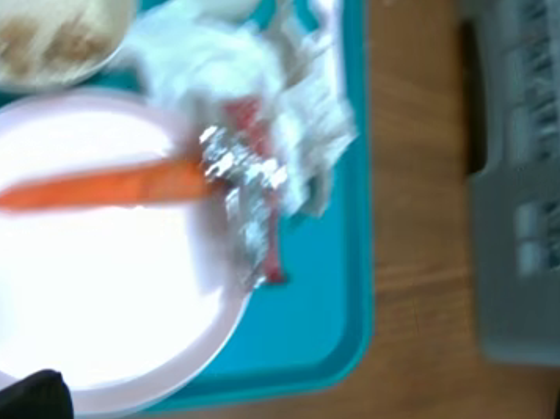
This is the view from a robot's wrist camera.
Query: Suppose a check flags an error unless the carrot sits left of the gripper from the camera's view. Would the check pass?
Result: yes
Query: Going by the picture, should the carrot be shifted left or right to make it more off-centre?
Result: left
